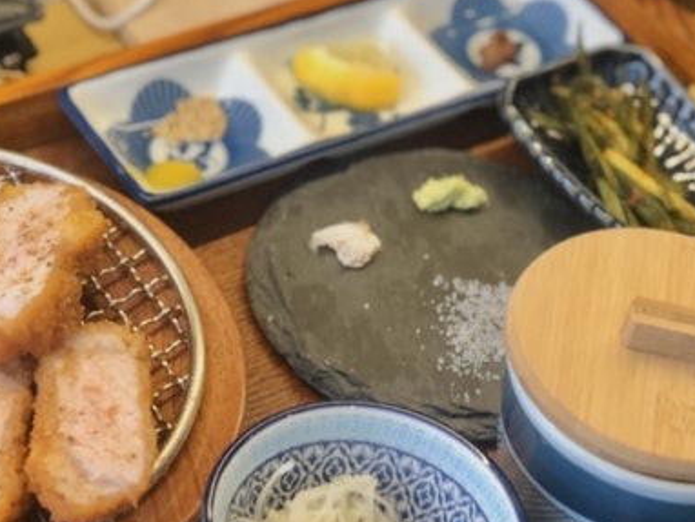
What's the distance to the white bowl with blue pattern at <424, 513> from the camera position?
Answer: Somewhere near 65.1 centimeters.
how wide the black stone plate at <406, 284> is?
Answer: 13.0 centimeters or so.
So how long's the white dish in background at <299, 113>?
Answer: Roughly 22.0 centimeters at its longest.
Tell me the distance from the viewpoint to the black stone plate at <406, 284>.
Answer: I'd estimate 76.5 centimeters.
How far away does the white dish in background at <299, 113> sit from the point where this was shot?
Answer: It's 85.8 centimeters away.
